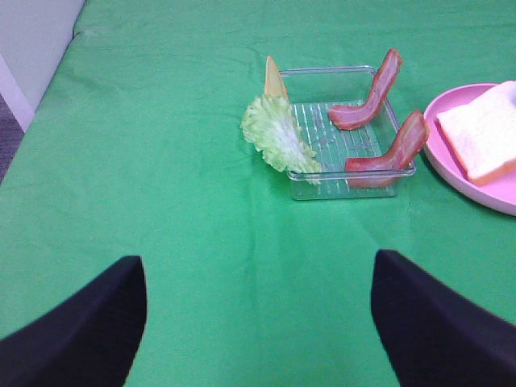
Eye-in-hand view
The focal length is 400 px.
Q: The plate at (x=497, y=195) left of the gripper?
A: No
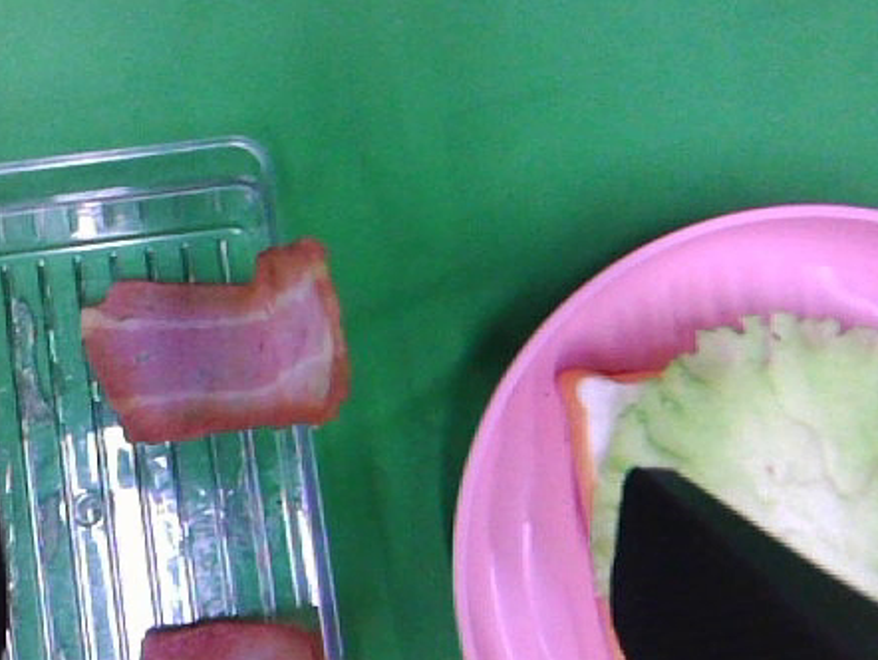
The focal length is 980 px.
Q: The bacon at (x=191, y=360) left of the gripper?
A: Yes
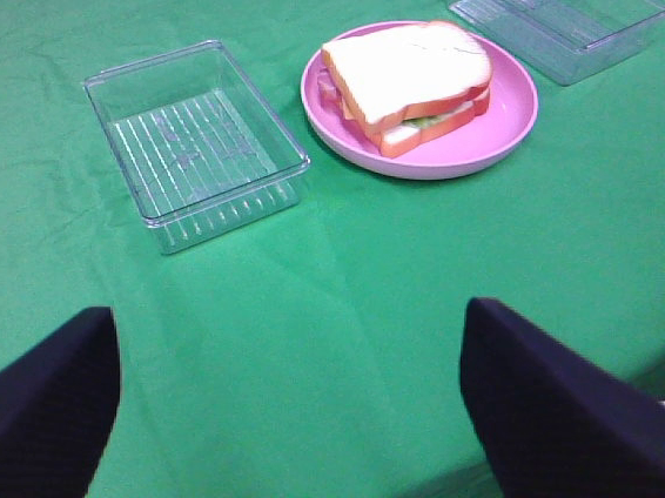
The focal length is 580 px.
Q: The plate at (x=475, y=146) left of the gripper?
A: No
